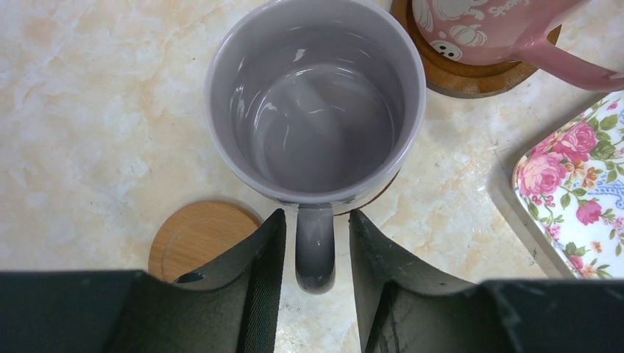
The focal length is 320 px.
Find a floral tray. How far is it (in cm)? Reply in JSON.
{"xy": [568, 173], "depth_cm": 20.5}
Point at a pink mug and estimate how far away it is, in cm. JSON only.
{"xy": [484, 32], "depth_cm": 16.1}
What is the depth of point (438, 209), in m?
0.214
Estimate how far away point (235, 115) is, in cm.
15.1
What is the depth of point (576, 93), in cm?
21.0
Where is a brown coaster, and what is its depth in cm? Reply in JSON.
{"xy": [211, 224], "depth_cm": 22.1}
